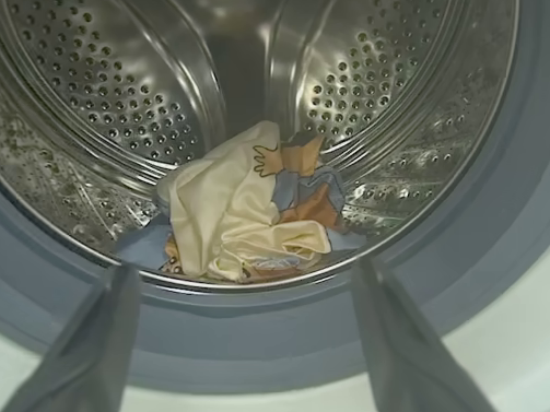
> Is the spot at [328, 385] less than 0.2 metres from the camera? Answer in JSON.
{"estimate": false}
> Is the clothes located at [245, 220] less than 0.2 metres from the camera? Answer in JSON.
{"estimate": false}
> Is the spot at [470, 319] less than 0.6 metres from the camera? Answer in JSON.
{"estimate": true}
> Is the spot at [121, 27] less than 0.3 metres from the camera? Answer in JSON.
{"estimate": false}
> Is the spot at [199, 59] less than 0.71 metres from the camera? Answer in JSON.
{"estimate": true}
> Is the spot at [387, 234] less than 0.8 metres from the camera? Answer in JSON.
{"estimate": true}
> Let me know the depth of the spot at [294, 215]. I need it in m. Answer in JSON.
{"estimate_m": 0.384}
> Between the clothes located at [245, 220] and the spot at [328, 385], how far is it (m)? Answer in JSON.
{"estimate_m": 0.126}
